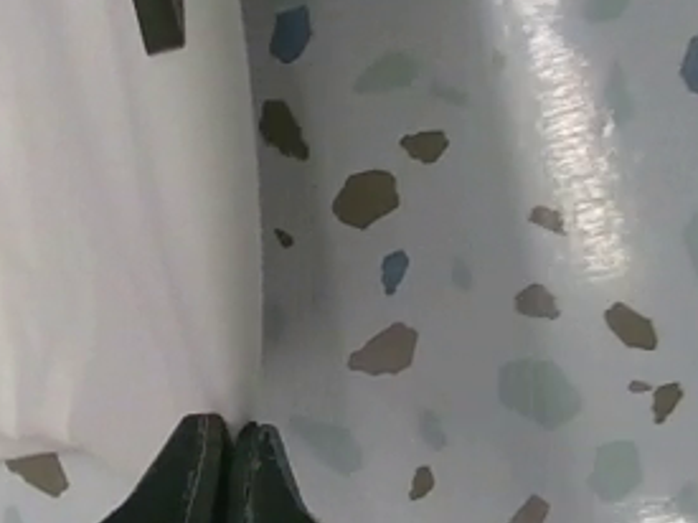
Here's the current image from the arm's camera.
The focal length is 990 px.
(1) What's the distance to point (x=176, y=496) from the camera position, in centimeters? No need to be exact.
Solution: about 11 cm
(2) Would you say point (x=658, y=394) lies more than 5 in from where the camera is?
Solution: yes
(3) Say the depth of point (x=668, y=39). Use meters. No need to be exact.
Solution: about 0.23 m
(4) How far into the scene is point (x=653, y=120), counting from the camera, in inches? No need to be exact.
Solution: about 9 in
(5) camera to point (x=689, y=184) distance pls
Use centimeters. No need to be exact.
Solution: about 23 cm
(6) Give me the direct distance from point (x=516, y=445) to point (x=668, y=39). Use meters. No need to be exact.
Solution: about 0.10 m
